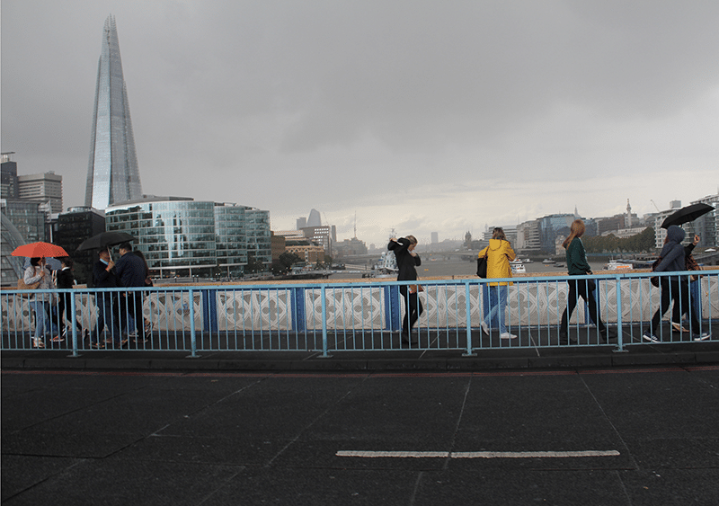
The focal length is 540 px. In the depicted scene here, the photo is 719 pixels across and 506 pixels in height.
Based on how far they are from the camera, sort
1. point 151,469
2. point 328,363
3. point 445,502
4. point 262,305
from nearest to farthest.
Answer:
point 445,502 < point 151,469 < point 328,363 < point 262,305

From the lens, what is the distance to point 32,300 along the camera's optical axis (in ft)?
34.6

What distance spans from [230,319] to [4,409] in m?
5.83

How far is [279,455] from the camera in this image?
175 inches

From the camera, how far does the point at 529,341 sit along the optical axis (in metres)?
8.47

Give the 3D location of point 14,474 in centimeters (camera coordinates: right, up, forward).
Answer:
(-268, -172, 418)

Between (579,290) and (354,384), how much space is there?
13.0 feet

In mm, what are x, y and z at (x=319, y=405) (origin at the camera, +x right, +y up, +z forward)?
(-444, -1697, 5984)

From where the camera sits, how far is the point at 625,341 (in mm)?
8773

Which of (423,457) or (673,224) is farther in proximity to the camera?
(673,224)

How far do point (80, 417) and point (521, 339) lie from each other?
682cm

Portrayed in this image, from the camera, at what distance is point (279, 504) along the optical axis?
3.50 m

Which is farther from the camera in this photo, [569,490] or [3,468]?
[3,468]

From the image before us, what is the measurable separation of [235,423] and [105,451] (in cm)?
119

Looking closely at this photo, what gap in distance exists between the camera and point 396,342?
30.9 ft

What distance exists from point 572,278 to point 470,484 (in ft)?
17.3

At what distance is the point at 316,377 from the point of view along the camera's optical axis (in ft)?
24.7

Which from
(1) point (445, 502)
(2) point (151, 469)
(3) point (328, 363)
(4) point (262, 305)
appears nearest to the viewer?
(1) point (445, 502)

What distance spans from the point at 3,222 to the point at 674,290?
71418mm

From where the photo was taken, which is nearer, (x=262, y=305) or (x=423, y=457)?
(x=423, y=457)

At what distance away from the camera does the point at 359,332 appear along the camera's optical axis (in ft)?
34.5

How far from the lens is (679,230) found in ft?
28.1

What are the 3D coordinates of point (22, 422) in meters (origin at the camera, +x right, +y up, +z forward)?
(-3.53, -1.78, 5.64)
